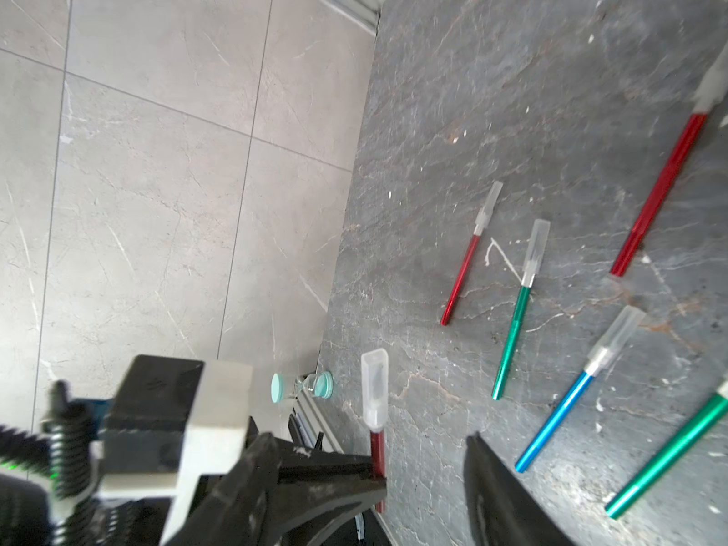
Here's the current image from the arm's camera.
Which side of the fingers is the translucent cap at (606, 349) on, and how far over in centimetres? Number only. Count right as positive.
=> 14.7
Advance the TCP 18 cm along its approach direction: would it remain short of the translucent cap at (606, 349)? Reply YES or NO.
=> NO
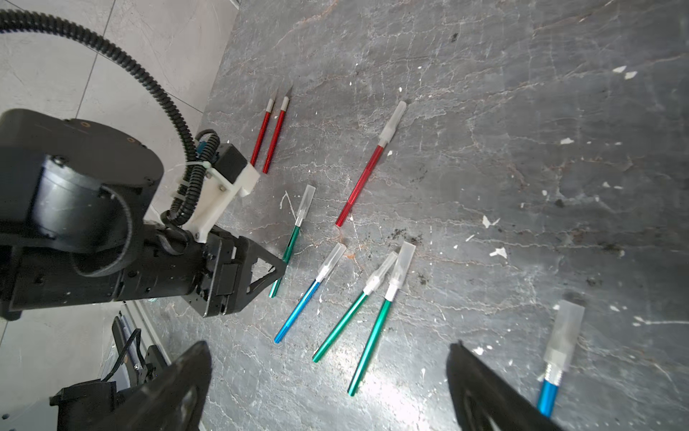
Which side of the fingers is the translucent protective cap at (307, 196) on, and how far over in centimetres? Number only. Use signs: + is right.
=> -3.4
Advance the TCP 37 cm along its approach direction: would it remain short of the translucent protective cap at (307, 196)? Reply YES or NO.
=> NO
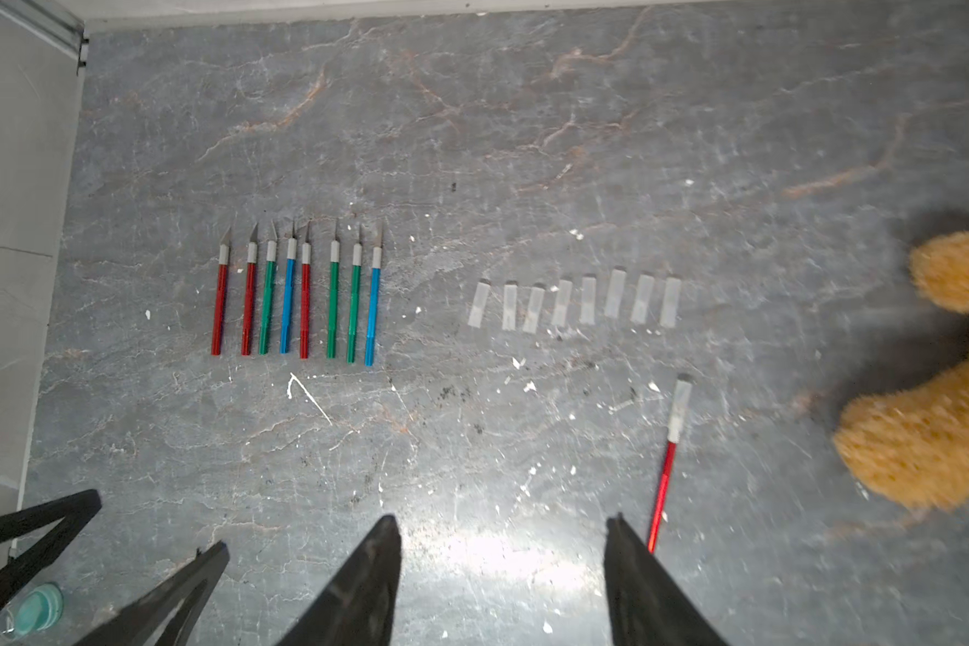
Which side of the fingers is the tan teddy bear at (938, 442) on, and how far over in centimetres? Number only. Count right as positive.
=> 27.5
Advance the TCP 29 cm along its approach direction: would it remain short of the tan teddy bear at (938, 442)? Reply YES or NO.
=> NO
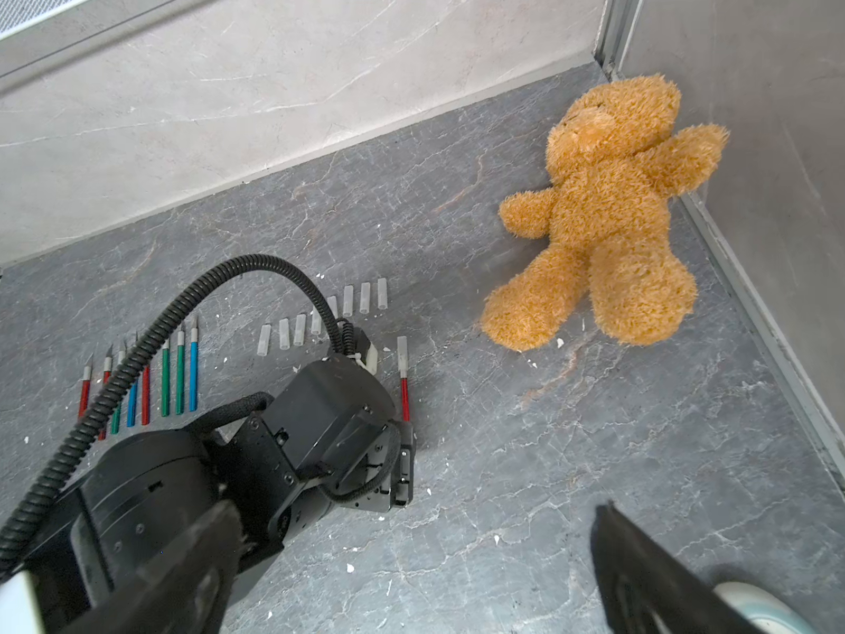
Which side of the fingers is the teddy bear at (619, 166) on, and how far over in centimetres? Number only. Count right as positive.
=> 20.6
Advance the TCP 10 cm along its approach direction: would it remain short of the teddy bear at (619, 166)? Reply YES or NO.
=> YES
